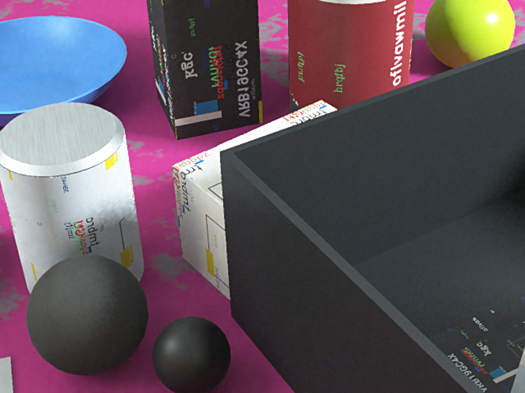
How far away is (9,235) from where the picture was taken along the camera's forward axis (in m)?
0.616

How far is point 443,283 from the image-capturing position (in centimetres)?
56.0

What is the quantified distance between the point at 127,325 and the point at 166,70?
10.17 inches

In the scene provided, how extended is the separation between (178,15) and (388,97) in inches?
7.80

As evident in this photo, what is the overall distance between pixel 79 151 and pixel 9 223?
15.5 centimetres

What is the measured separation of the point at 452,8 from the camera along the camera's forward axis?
0.739 metres

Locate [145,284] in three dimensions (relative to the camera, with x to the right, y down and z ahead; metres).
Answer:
(-0.074, 0.056, 0.572)

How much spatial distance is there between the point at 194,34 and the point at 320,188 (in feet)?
0.635

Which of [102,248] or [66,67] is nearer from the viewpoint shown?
[102,248]

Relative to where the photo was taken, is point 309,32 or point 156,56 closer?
point 309,32

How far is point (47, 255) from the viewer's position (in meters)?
0.522

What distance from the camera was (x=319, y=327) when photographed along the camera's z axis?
1.439 feet

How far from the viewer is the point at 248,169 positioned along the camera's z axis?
461 millimetres

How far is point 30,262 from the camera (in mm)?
534

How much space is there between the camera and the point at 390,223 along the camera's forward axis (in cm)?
57.4

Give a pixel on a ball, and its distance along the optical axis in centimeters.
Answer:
[191,355], 47.2 centimeters

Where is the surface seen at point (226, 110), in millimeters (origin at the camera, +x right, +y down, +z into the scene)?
(-28, -66, 702)

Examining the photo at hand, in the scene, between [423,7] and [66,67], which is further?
[423,7]
